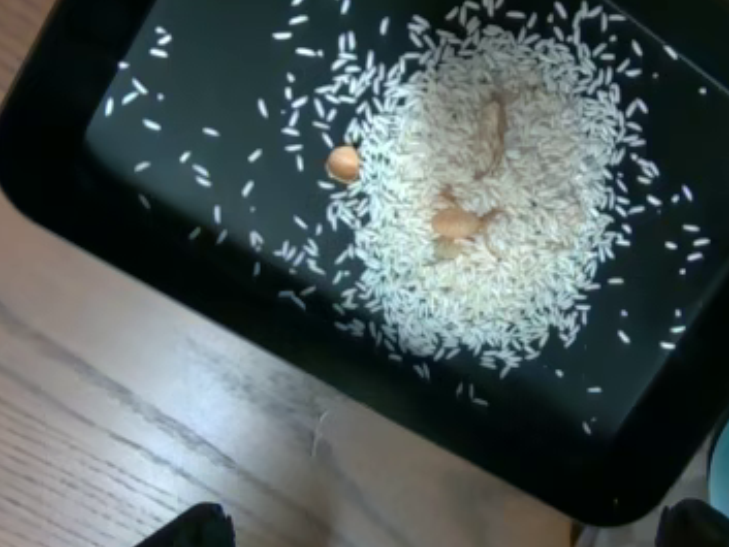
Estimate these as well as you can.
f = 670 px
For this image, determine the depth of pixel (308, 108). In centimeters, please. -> 26.3
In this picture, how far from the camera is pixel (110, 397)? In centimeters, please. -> 28.7
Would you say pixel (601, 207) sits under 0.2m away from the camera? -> no
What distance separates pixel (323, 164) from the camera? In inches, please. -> 10.5
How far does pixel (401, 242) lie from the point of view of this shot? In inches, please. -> 10.6
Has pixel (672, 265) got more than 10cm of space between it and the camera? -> yes
